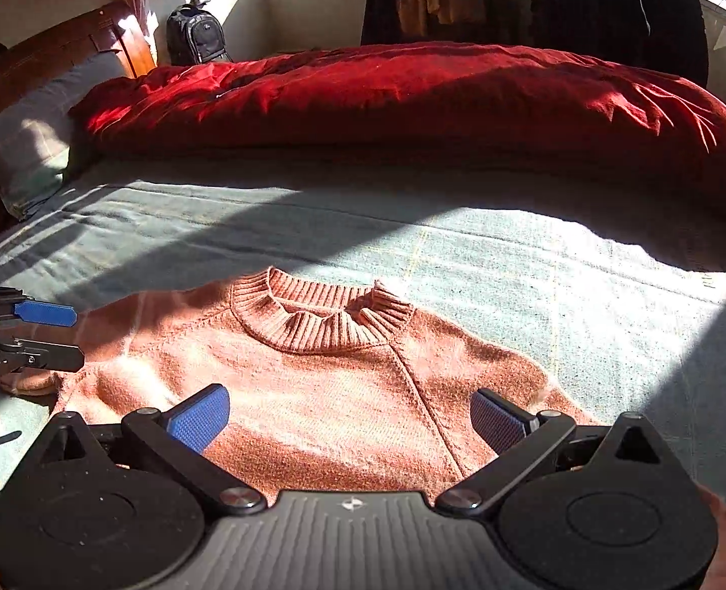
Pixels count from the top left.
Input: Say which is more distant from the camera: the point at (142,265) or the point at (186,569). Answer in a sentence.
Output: When the point at (142,265) and the point at (186,569) are compared by camera distance, the farther is the point at (142,265).
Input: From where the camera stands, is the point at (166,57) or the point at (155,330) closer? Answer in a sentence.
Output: For the point at (166,57) versus the point at (155,330), closer to the camera is the point at (155,330).
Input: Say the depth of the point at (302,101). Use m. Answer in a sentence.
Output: The point at (302,101) appears at a camera distance of 0.602m.
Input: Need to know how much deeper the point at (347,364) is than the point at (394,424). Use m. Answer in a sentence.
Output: The depth of the point at (347,364) minus the depth of the point at (394,424) comes out to 0.047m.
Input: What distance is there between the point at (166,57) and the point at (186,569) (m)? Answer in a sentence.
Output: The point at (166,57) and the point at (186,569) sit about 1.954m from each other.
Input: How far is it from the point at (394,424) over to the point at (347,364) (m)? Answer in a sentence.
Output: The segment joining the point at (394,424) and the point at (347,364) has a length of 0.071m.
